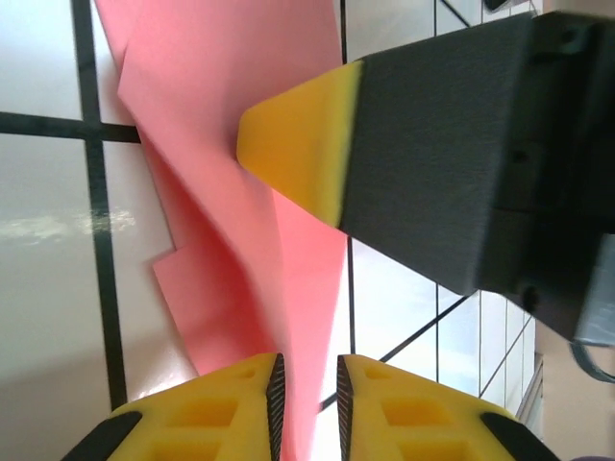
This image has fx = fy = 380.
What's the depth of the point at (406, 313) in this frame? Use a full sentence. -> From where the picture was taken, the point at (406, 313) is about 0.208 m away.
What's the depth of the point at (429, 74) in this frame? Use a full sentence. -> From where the picture was taken, the point at (429, 74) is about 0.075 m away.
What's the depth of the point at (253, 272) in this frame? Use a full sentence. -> From where the picture was taken, the point at (253, 272) is about 0.119 m away.
